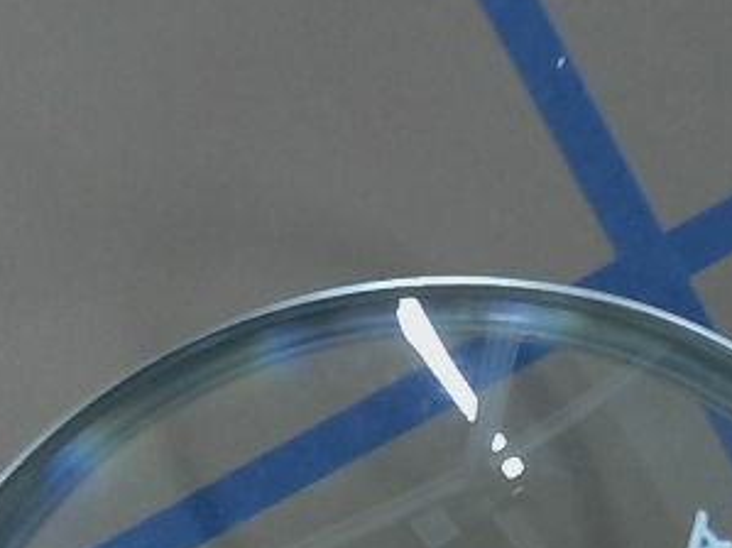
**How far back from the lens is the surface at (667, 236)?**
Approximately 22.2 cm.

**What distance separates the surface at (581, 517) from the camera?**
Approximately 22.1 cm.

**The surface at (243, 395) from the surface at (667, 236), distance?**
Approximately 8.9 cm.

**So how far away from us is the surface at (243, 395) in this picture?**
Approximately 22.5 cm.

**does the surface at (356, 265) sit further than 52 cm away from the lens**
No.

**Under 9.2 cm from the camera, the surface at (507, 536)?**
No.

